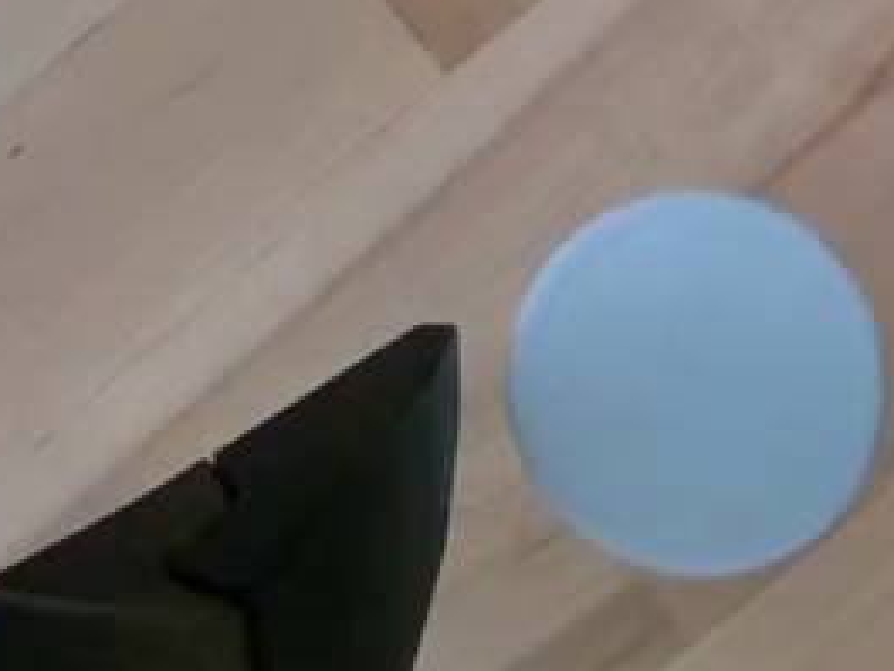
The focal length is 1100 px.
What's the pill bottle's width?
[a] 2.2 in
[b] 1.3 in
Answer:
[b]
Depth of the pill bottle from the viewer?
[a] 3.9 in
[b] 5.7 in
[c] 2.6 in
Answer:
[a]
